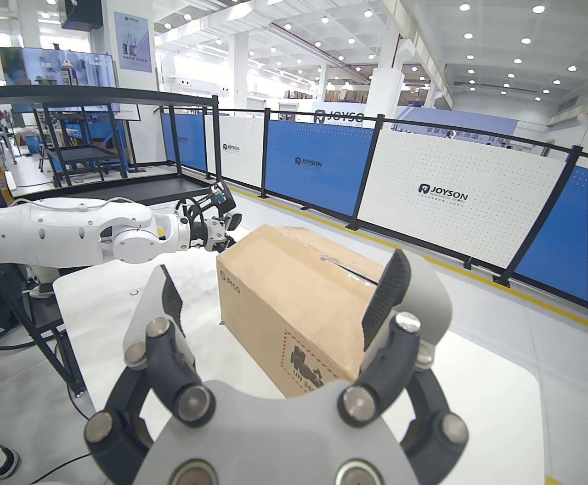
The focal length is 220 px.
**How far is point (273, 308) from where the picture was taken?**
around 30.0 cm

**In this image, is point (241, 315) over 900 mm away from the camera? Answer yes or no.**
no

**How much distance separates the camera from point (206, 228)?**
around 46.5 cm

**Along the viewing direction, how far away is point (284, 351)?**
around 31.1 cm

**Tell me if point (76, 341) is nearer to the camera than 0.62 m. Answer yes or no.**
yes

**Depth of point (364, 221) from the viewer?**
around 260.3 cm

